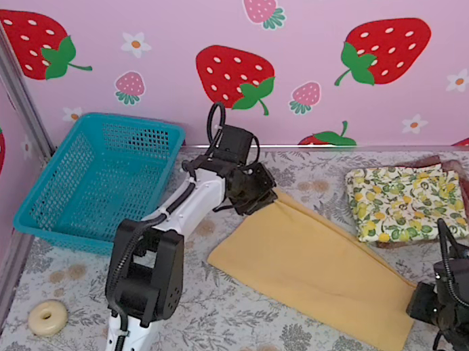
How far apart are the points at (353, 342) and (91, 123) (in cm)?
76.2
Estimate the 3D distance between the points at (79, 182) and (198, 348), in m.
0.501
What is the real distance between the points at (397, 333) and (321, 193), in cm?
37.0
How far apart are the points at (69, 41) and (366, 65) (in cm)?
64.3
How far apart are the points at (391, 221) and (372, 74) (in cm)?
34.2
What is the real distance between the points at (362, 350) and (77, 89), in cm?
82.8
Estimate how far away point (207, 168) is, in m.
0.827
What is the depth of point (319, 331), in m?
0.935
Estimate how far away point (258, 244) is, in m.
1.028
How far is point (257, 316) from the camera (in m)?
0.958
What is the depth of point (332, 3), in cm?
98.7
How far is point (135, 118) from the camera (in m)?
1.199
